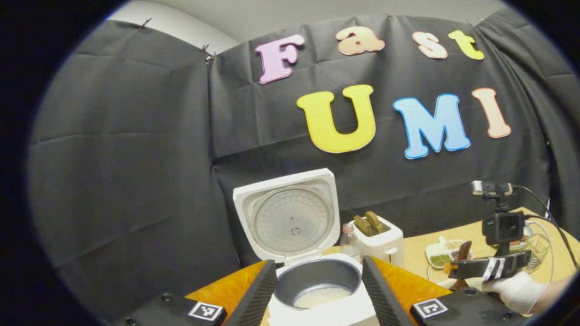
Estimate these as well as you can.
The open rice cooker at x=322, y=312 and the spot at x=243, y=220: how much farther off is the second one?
by 172 mm

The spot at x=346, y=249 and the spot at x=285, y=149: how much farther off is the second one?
by 385 mm

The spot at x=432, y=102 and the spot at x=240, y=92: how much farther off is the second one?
by 295 mm

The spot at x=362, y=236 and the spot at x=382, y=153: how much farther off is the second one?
by 240 mm

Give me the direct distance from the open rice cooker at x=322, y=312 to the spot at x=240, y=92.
1124 mm

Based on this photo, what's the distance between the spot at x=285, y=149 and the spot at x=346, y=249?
My estimate is 583 mm.

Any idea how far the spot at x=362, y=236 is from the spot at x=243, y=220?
Looks like 391 mm.

